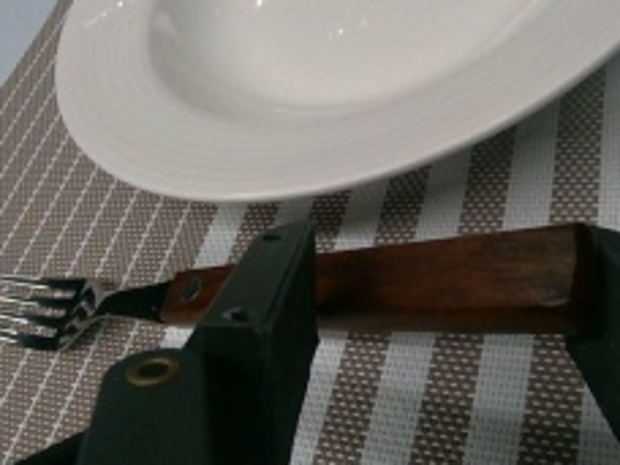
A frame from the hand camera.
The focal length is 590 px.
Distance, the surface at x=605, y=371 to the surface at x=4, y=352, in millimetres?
185 mm
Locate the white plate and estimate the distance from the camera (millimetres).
x=382, y=20, 198 mm
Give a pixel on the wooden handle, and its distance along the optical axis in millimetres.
x=436, y=276, 94 mm
